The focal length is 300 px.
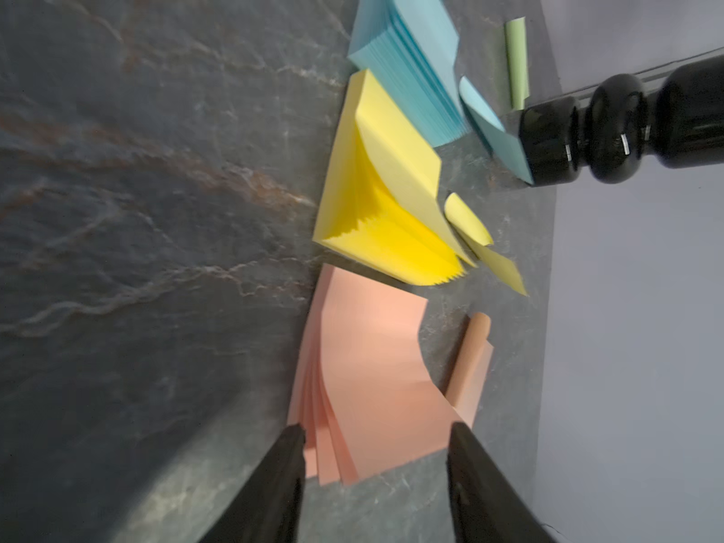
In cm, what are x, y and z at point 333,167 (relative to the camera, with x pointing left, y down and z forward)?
(1.2, -4.3, 13.3)

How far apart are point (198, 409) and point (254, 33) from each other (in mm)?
121

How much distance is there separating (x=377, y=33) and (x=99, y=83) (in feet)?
0.346

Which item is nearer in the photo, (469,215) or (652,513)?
(469,215)

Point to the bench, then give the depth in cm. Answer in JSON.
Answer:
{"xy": [120, 236], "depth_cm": 8.3}

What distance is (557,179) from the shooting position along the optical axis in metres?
0.351

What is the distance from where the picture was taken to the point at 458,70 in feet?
0.751

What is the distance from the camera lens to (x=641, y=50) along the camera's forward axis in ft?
1.575

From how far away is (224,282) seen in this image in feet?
0.341

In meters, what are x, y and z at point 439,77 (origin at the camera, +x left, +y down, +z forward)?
(-0.039, -0.092, 0.153)

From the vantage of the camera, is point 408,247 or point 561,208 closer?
point 408,247

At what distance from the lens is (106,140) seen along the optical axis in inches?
3.16

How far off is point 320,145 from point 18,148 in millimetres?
90

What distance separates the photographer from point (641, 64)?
19.78 inches

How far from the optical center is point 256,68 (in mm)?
110

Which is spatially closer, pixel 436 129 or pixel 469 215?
pixel 436 129

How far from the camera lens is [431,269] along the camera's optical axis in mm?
156

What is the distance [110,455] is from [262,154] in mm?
96
